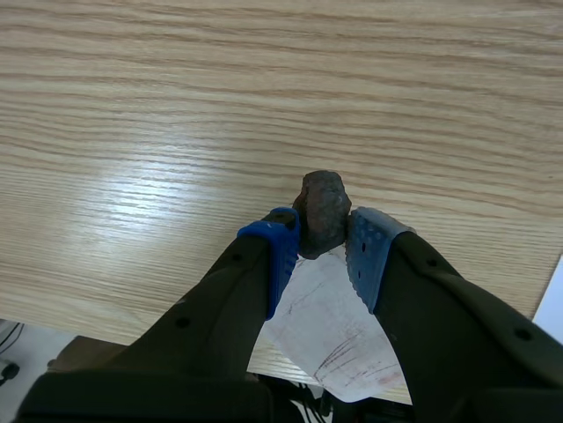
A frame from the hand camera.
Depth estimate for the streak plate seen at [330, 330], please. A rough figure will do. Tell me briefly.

17 cm from the camera.

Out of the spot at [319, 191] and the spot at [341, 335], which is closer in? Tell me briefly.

It looks like the spot at [319, 191] is nearer.

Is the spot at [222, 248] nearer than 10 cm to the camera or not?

nope

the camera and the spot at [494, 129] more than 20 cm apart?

nope

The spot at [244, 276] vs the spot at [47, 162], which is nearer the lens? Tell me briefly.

The spot at [244, 276].

